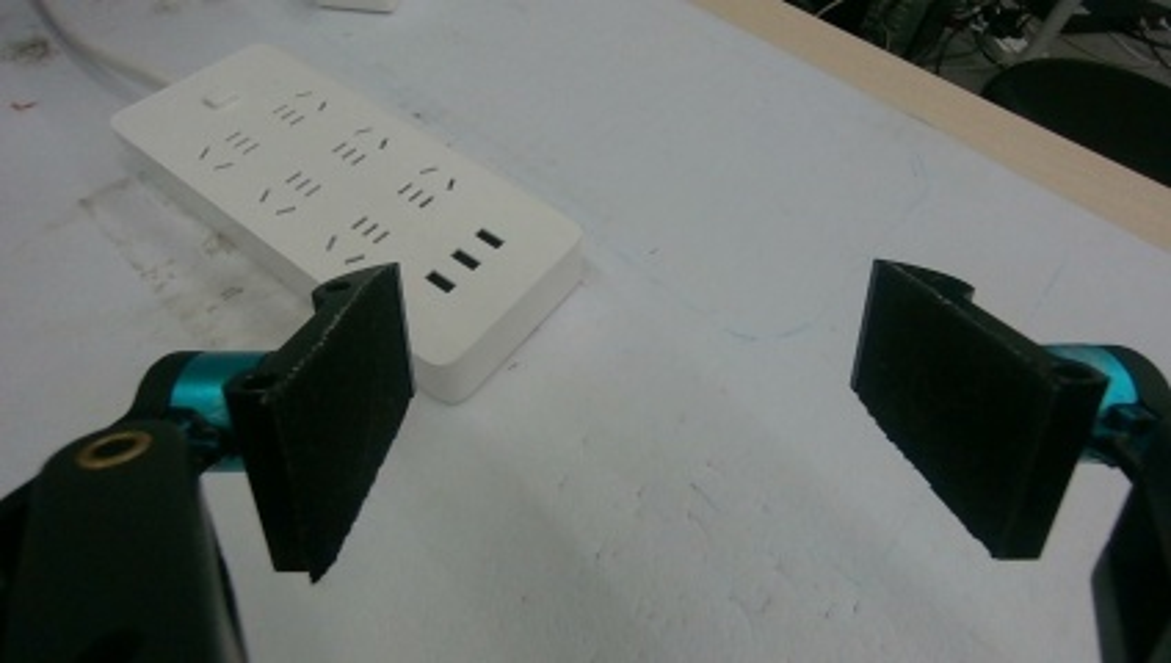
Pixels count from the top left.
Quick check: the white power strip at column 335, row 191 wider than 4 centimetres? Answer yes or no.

yes

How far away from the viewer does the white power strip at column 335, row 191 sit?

about 9.9 inches

